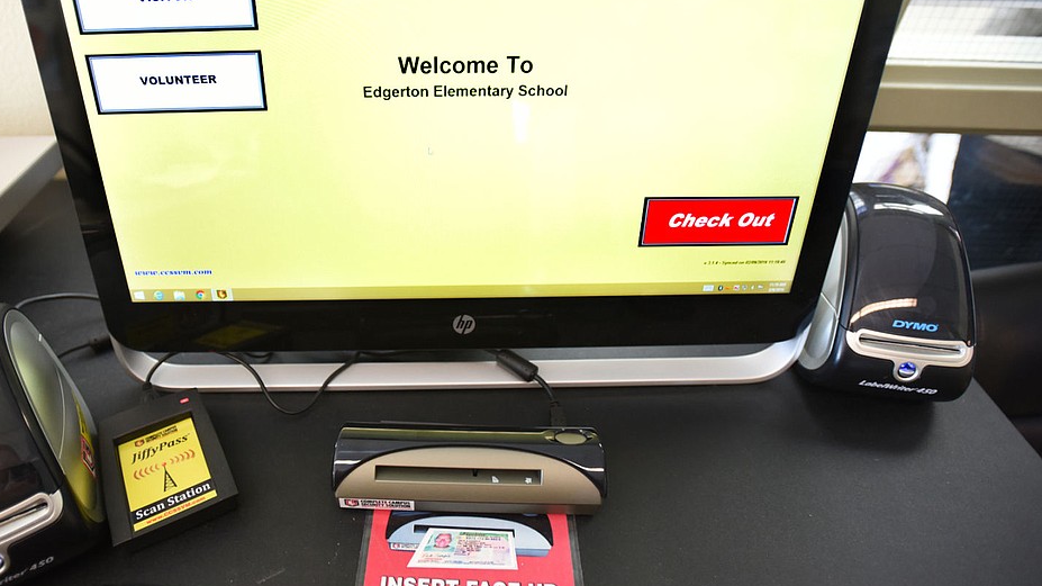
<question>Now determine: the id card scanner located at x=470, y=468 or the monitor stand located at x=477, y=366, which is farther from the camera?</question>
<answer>monitor stand</answer>
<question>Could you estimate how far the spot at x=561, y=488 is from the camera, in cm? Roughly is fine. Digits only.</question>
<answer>54</answer>
